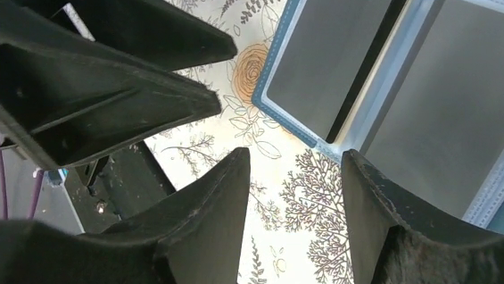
### For a person standing where the camera is and facing the same way, which hand, left or right, is farther from the dark grey card at (483, 54)?
left

### For a grab at the centre of this view, which way would the grab be too far relative to the dark grey card at (483, 54), left or right?
left

